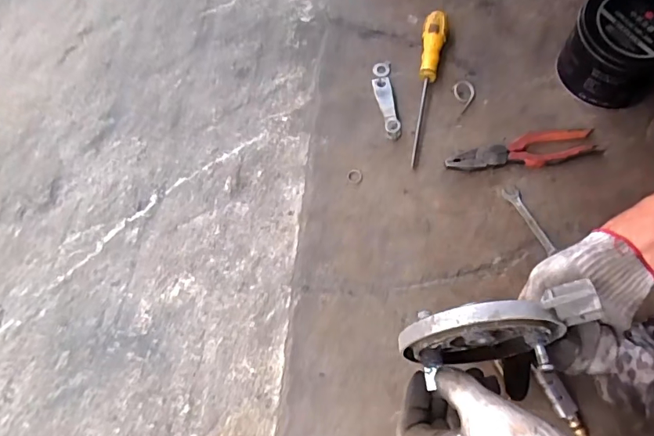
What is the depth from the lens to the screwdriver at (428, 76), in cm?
61.2
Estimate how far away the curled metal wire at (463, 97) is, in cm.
61.2
